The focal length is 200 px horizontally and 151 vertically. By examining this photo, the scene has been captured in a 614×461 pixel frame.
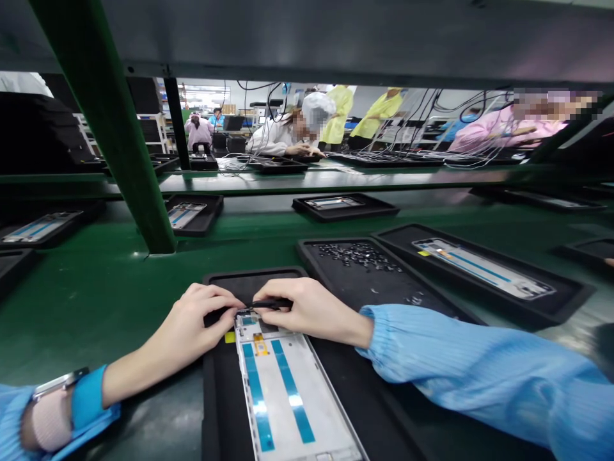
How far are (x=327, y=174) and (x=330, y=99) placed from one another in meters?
2.91

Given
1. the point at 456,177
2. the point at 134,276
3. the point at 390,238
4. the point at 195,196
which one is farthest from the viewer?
the point at 456,177

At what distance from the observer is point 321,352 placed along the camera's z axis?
22.9 cm

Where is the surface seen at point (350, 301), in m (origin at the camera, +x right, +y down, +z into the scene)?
(0.053, 0.124, 0.302)

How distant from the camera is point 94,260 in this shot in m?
0.25

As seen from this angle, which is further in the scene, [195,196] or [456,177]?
[456,177]

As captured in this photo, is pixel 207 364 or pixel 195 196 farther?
pixel 195 196

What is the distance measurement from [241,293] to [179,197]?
1.501ft

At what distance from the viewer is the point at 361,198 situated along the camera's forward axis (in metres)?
0.73

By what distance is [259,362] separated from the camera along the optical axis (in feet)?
0.64

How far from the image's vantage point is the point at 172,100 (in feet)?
1.96

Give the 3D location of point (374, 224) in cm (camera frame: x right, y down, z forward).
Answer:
(14.9, -1.9, 55.9)

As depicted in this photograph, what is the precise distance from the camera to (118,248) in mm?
289

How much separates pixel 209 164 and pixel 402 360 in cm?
101.9

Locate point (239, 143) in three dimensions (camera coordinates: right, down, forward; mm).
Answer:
(-1016, -1786, 2926)

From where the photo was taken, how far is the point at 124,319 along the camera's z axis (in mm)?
193

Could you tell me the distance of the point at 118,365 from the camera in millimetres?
133

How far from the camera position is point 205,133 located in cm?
339.1

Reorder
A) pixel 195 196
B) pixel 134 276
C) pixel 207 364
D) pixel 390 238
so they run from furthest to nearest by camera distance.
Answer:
pixel 195 196 > pixel 390 238 > pixel 134 276 > pixel 207 364

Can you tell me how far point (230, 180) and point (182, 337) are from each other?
0.85 meters

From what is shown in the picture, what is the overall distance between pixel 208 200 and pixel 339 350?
1.720 feet

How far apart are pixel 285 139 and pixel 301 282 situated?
54.63 inches
